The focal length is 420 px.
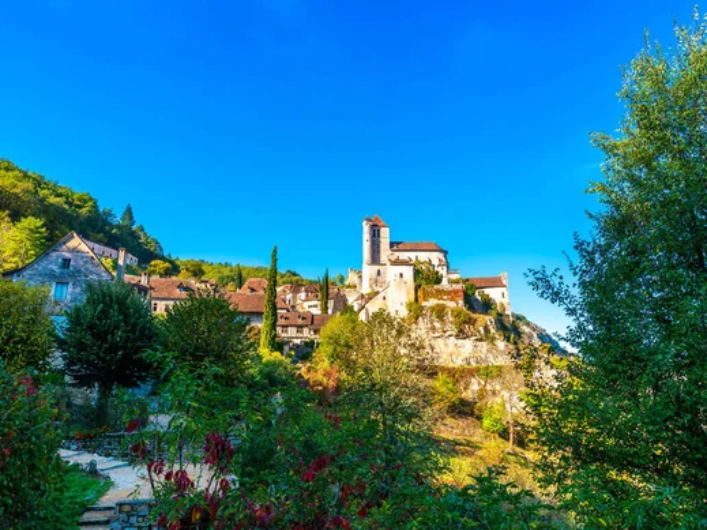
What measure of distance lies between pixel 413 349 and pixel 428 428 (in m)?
19.5

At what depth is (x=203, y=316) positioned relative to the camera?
22.4 m

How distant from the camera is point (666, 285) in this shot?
710 centimetres

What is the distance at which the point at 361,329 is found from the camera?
126 ft

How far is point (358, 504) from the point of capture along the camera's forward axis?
17.1 feet

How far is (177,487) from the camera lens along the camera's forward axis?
5.34m

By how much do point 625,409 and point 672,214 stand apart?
11.8ft

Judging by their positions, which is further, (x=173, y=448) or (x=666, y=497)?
(x=173, y=448)

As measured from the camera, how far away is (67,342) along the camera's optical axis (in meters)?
19.8

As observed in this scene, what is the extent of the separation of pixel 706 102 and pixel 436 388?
1326 inches

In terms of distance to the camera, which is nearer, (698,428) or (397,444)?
(698,428)

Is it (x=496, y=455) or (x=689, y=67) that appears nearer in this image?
(x=689, y=67)

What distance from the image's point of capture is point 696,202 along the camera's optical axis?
6.96 m

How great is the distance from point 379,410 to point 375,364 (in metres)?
11.7

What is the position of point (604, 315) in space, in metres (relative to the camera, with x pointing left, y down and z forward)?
(-4.83, 0.97, 7.82)

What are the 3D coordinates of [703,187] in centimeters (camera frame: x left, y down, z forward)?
(-600, -133, 689)

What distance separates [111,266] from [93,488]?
201 feet

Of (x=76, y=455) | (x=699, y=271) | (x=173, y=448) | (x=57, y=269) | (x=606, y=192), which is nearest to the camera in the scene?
(x=173, y=448)

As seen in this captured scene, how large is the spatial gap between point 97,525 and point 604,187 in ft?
47.7

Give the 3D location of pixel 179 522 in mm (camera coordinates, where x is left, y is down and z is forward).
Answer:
(2075, 3079, 5086)

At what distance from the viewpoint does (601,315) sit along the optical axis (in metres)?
7.87

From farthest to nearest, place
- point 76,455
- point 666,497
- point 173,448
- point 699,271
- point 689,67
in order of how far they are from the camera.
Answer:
point 76,455 > point 689,67 > point 699,271 > point 173,448 > point 666,497

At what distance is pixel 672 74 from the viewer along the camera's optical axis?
30.3ft
